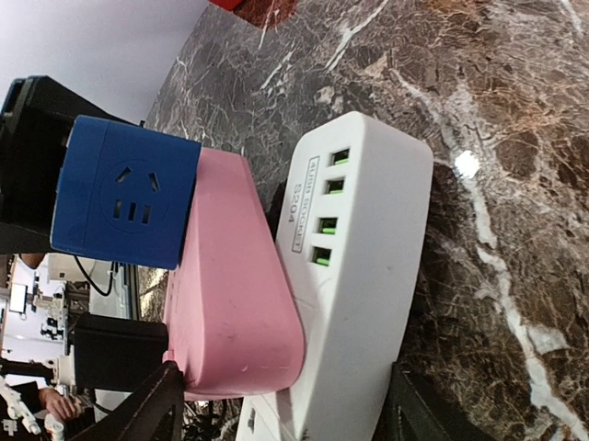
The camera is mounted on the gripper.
[INFO] the white socket strip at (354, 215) left-right relation to gripper: right
[INFO] Fingers up or down in cam image for the white socket strip: up
